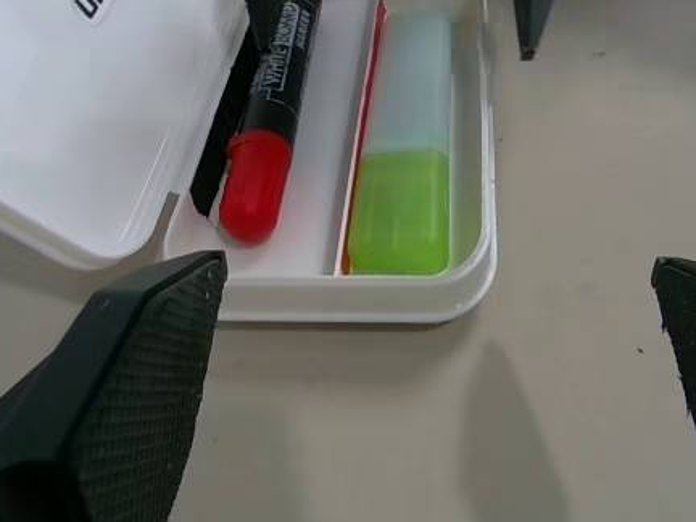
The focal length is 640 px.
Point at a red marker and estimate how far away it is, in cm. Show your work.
Location: (261, 147)
Edge pixels: (248, 104), (299, 114)
Apparent span = sqrt((299 - 248)^2 + (114 - 104)^2) = 52 px
Physical span ≈ 1.5 cm
Depth = focal length * physical span / apparent span = 640 * 1.5 / 52 = 18.5 cm
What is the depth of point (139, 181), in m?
0.170
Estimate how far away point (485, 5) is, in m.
0.207
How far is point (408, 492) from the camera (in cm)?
12.9
